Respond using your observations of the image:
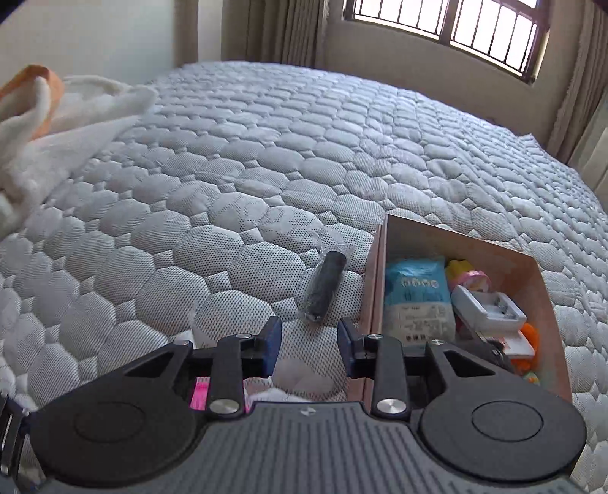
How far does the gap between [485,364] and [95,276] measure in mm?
341

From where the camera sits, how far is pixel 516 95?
4.234 feet

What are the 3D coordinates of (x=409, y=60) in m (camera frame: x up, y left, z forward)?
(1.261, -0.652, 1.430)

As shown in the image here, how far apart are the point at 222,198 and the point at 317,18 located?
5.608ft

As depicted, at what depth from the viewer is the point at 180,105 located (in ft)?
1.969

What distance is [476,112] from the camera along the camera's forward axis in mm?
1494

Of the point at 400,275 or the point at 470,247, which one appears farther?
the point at 470,247

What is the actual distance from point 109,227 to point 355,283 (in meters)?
0.311

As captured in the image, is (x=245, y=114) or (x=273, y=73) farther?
(x=273, y=73)

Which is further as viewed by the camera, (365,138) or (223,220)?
(365,138)

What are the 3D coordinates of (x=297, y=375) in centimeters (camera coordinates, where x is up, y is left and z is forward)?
(-9.8, 0.9, 21.8)

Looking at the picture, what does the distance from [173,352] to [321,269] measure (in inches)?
8.30

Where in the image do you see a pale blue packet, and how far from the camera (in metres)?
(416, 300), 0.220 metres

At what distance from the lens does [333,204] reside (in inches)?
14.79

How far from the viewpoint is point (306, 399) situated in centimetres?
20.6

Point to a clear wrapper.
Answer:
[325,287]

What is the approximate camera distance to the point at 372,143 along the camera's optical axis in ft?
1.717

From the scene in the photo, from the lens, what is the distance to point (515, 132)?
4.766 ft

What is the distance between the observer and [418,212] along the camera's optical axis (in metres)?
0.384
